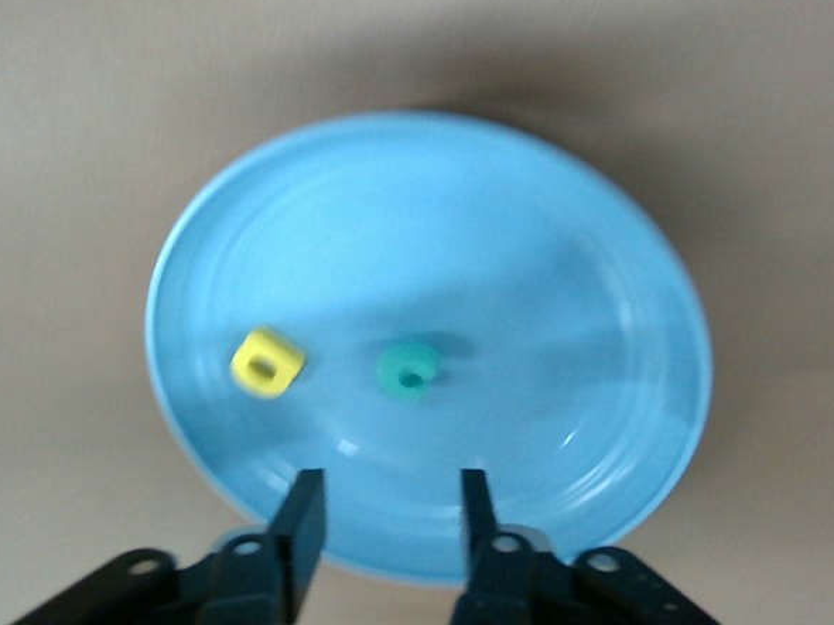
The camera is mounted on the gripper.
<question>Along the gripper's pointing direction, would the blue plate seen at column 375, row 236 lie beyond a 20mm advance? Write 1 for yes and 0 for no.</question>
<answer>1</answer>
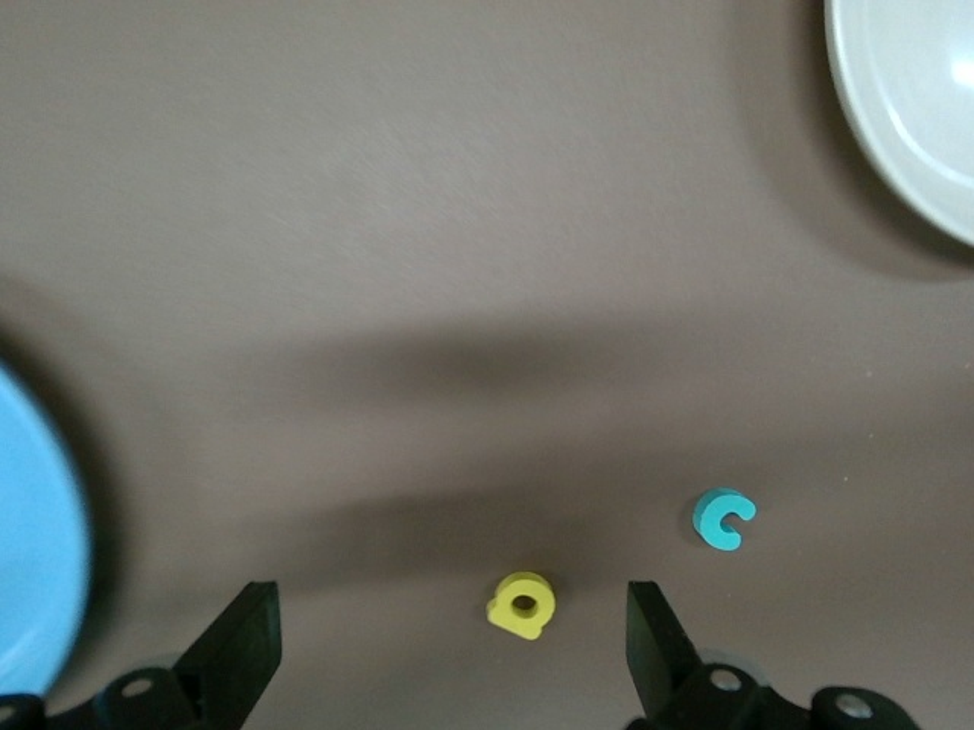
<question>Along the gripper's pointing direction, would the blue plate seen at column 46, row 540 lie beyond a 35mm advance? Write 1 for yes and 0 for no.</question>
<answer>1</answer>
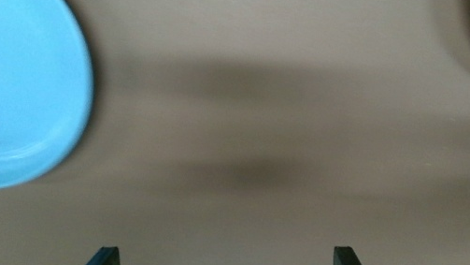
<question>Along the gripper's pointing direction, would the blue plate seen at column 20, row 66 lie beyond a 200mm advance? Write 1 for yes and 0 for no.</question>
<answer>0</answer>
